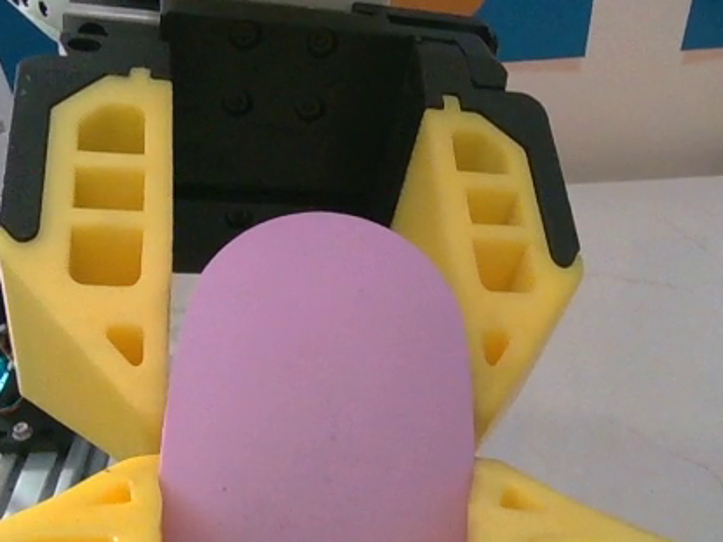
(1) Please report the distance between the lens and the spot at pixel <678, 490>.
(A) 0.837 m (B) 0.136 m (C) 0.456 m (D) 0.249 m
Solution: C
(2) Distance, the case at <317, 434> to the spot at pixel <180, 237>?
(A) 0.185 m (B) 0.091 m
Solution: B
(3) Taking 0.2 m as the threshold, is the spot at pixel <180, 237> beyond it from the camera?
(A) No (B) Yes
Solution: A
(4) Estimate how far from the lens the case at <317, 434> is.
(A) 0.082 m (B) 0.040 m (C) 0.019 m (D) 0.009 m
Solution: A
(5) Ranking the spot at pixel <617, 2> and the spot at pixel <567, 518> by distance from the camera, which comes out farther?
(A) the spot at pixel <567, 518> (B) the spot at pixel <617, 2>
Solution: B
(6) Does the camera see the spot at pixel <391, 490> at a greater distance than the spot at pixel <560, 223>?
(A) Yes (B) No
Solution: B
